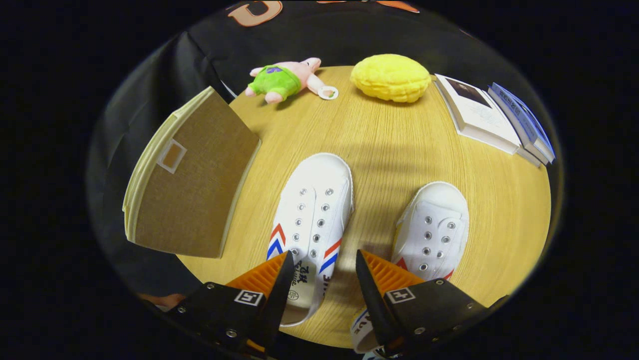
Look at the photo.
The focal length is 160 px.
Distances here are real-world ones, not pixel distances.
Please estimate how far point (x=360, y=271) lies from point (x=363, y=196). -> Straight-line distance, point (x=360, y=271) to point (x=363, y=196): 11.3 centimetres.
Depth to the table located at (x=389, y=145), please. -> The picture puts the table located at (x=389, y=145) at a depth of 22.4 centimetres.
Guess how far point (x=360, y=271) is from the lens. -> Point (x=360, y=271) is at a depth of 11.1 centimetres.
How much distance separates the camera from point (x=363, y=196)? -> Judging by eye, point (x=363, y=196) is 20.3 centimetres from the camera.
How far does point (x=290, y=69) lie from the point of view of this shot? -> From the lens, point (x=290, y=69) is about 27.3 centimetres away.
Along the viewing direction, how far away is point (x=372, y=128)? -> Judging by eye, point (x=372, y=128) is 24.5 centimetres from the camera.
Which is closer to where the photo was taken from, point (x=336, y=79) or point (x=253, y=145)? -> Out of point (x=336, y=79) and point (x=253, y=145), closest to the camera is point (x=253, y=145).
